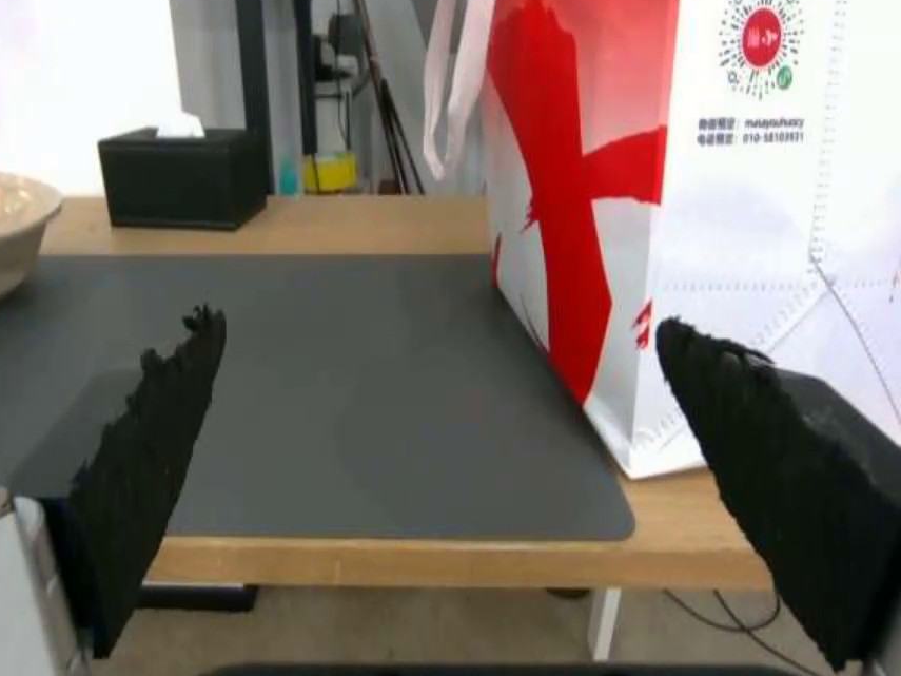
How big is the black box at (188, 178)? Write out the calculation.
Actual size ≈ 23.3 cm
Edges: (103, 177), (267, 179)
Apparent size = √((267 - 103)² + (179 - 177)²) = 164 px
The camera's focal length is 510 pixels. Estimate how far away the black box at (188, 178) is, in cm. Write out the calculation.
Distance from the camera = focal length × actual size / apparent size = 510 × 23.3 / 164 = 72.5 cm
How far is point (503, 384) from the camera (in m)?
0.415
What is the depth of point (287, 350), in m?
0.462
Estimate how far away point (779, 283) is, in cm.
29.1
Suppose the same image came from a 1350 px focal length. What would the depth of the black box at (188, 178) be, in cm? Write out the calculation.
Distance from the camera = focal length × actual size / apparent size = 1350 × 23.3 / 164 = 191.8 cm
